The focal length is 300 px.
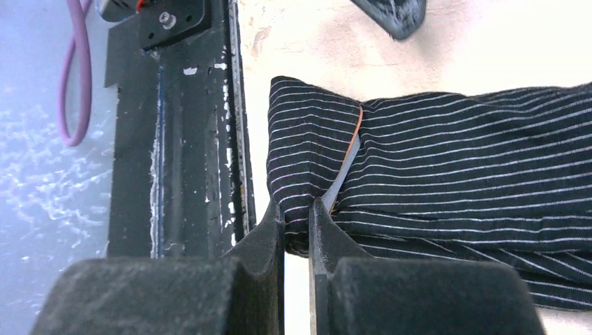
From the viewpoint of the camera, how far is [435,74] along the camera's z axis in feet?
0.559

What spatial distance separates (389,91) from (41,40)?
39.3 cm

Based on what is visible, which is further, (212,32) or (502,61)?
(212,32)

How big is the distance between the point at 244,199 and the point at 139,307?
17.0cm

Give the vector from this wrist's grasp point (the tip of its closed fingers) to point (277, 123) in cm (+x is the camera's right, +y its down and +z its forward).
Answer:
(-1.1, -4.0, 0.5)

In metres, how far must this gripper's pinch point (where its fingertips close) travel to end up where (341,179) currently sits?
0.026

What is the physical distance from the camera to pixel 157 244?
0.693ft

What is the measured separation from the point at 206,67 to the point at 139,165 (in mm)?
93

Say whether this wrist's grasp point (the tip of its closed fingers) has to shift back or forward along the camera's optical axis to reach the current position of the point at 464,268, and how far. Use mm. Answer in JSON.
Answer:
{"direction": "back", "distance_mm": 116}

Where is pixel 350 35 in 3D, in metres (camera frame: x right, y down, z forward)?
(0.032, -0.090, 0.198)

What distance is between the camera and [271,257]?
77 millimetres

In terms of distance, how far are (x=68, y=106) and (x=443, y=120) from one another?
0.329 metres

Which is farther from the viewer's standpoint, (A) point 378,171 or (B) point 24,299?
(B) point 24,299

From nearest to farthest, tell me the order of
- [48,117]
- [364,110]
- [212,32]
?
[364,110], [212,32], [48,117]

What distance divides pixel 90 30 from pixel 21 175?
16.0 centimetres

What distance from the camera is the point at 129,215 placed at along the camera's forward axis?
22.7 centimetres

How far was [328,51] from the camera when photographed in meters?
0.202

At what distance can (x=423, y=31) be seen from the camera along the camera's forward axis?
0.179 meters

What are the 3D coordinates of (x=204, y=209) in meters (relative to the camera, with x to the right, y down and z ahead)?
(-0.066, 0.025, 0.206)

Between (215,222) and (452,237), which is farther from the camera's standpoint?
(215,222)

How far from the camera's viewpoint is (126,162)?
0.241 meters

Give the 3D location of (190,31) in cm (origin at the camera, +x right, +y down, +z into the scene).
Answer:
(-9.1, -11.5, 24.6)

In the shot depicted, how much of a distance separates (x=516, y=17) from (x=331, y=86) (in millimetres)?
106

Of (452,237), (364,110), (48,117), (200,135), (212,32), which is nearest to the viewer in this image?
(452,237)

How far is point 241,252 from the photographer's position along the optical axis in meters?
0.081

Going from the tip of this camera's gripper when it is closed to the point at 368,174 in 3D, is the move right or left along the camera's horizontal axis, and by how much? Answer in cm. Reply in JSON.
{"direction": "right", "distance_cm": 3.6}

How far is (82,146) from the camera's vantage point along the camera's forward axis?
267mm
